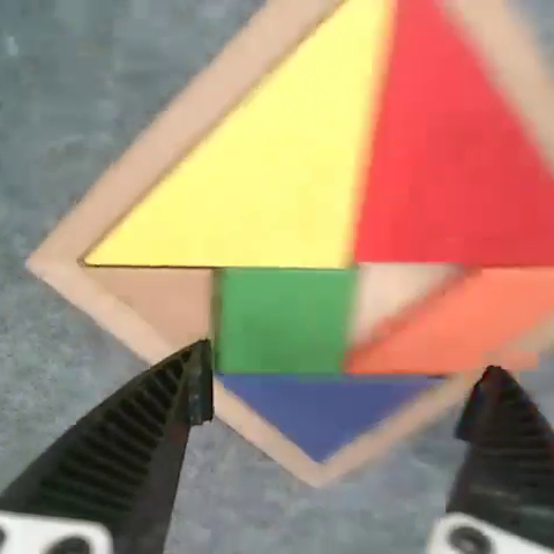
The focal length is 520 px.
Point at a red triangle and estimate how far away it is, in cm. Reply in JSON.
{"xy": [462, 191], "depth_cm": 14.0}
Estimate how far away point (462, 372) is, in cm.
17.2
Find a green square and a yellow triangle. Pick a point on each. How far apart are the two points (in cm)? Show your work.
Green square: at (282, 322), depth ≈ 15.7 cm
Yellow triangle: at (263, 195), depth ≈ 14.1 cm
Gap in the image plane ≈ 3.6 cm
Depth gap = 15.7 - 14.1 = 1.6 cm
Distance = sqrt(gap in the image plane^2 + depth gap^2) = sqrt(3.6^2 + 1.6^2) = 3.9 cm
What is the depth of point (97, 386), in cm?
17.4
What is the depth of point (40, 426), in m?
0.181
